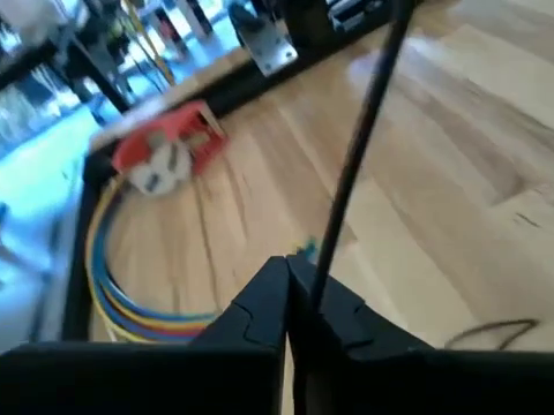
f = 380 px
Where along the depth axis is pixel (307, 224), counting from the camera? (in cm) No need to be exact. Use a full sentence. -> The estimated depth of pixel (307, 224) from the camera is 34 cm.
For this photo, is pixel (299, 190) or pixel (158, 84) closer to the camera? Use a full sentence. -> From the camera's viewpoint, the closer of pixel (299, 190) and pixel (158, 84) is pixel (299, 190).
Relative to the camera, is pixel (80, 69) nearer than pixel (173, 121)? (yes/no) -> no
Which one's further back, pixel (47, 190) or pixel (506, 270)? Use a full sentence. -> Seen from the camera, of pixel (47, 190) and pixel (506, 270) the further one is pixel (47, 190).
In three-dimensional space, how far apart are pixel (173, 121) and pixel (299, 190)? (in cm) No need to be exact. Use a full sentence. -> Pixel (173, 121) and pixel (299, 190) sit about 18 cm from each other.
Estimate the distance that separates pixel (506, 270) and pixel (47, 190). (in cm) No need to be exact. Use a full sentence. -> As the crow flies, pixel (506, 270) to pixel (47, 190) is 290 cm.
